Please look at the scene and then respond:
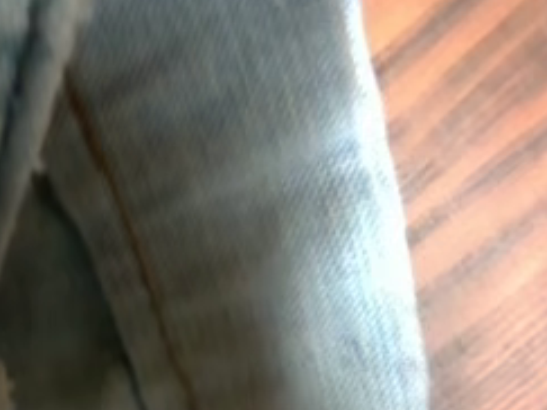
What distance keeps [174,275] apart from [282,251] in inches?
0.54

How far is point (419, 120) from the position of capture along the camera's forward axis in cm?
9.7

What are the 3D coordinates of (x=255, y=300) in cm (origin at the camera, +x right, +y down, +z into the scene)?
(-0.3, 1.2, 9.5)

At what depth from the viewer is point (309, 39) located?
0.289 feet

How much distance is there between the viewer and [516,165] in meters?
0.103

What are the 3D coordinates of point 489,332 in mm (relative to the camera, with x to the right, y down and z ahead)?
(30, 18, 112)

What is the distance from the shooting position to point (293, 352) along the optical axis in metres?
0.098

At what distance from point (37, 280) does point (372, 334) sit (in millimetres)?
45

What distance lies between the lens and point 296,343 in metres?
0.098

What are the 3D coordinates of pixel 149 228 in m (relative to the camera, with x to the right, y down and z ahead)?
(-0.015, 0.003, 0.089)

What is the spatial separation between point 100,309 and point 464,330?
0.173 ft

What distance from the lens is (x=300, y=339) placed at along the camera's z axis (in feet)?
0.321

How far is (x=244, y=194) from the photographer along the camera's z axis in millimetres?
91

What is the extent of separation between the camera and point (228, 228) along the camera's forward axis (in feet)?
0.299

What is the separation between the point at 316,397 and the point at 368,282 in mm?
17

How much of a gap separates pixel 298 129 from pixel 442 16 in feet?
0.068

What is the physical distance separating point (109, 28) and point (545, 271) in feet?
0.225

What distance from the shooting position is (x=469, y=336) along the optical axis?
0.367 ft
